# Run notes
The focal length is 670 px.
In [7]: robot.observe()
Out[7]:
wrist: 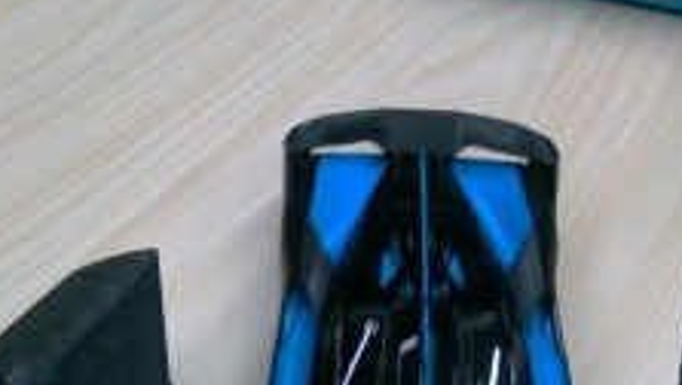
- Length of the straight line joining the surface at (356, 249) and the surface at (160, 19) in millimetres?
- 146 mm.
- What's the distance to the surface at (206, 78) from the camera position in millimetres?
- 232 mm.
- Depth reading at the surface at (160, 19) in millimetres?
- 253 mm.
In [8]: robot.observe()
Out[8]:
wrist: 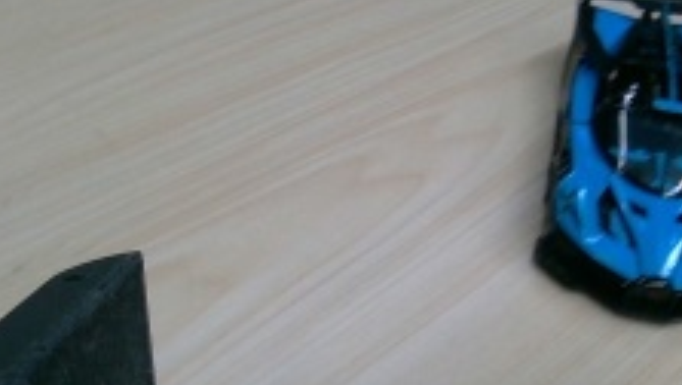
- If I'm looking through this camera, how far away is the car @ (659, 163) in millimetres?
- 208 mm.
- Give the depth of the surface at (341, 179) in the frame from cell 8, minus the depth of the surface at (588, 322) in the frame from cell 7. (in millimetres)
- 72 mm.
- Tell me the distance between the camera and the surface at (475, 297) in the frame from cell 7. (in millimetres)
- 143 mm.
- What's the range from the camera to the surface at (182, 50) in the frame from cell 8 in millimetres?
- 306 mm.
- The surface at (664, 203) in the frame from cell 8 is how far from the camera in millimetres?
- 197 mm.
